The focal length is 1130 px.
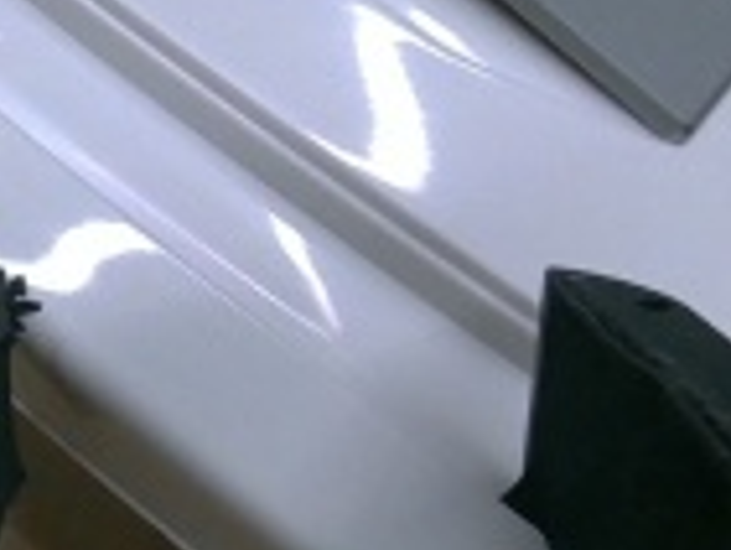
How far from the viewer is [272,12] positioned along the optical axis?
6.38 inches

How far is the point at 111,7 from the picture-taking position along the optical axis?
149mm

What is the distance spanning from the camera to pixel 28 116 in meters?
0.13

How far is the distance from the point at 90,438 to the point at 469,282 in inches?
1.98

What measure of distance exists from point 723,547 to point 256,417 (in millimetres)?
41

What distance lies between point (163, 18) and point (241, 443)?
0.07m

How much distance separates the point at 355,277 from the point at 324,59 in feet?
0.13

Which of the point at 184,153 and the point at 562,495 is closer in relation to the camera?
the point at 562,495

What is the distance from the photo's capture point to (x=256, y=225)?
0.13 meters

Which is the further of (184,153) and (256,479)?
(184,153)

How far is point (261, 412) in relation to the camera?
10.2 centimetres

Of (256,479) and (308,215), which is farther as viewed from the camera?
(308,215)

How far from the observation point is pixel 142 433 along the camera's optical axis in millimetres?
99

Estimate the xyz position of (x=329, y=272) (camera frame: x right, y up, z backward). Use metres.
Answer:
(-0.005, 0.000, -0.131)

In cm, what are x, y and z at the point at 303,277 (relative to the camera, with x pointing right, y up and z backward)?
(-0.7, 0.0, -12.8)

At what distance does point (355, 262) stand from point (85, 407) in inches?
1.74

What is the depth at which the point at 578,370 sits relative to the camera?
0.10 m

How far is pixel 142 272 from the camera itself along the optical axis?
110 millimetres

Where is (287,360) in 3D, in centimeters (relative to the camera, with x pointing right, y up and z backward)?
(-0.8, -0.8, -10.8)

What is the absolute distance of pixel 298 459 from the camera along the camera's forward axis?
0.10 meters

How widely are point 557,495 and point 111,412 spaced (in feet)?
0.13
